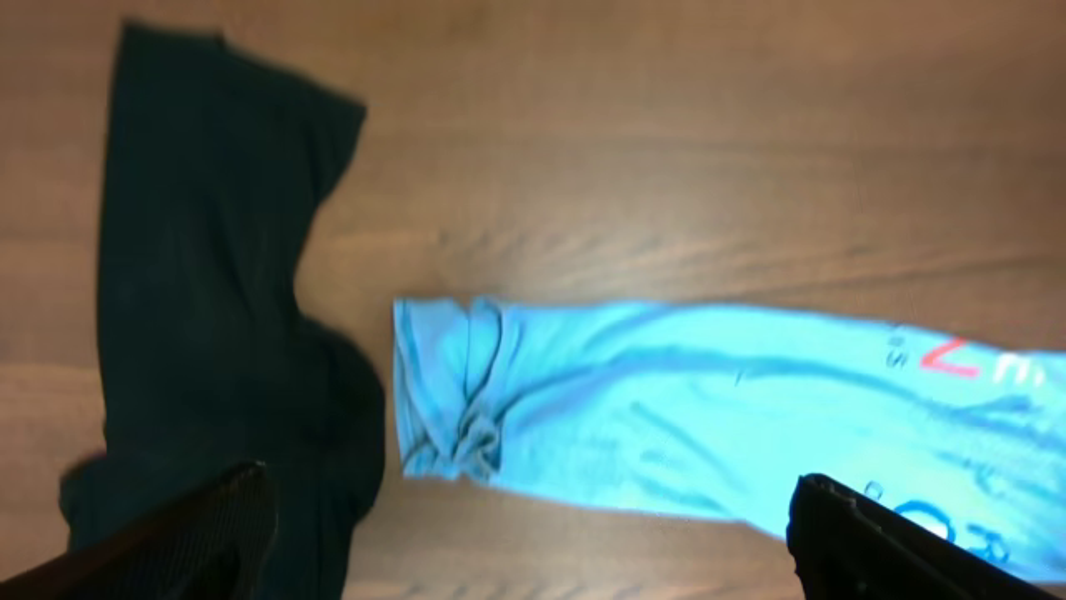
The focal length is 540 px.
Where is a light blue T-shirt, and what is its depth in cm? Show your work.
Location: (650, 407)
Edges: (717, 518), (752, 308)
Apparent span = sqrt((752 - 717)^2 + (518 - 308)^2) = 213 px
Physical span ≈ 17.6 cm
Depth = focal length * physical span / apparent span = 540 * 17.6 / 213 = 44.6 cm
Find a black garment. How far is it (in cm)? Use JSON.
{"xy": [239, 385], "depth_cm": 42.0}
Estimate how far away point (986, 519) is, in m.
0.447
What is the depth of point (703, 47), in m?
0.485
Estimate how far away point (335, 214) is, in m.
0.451
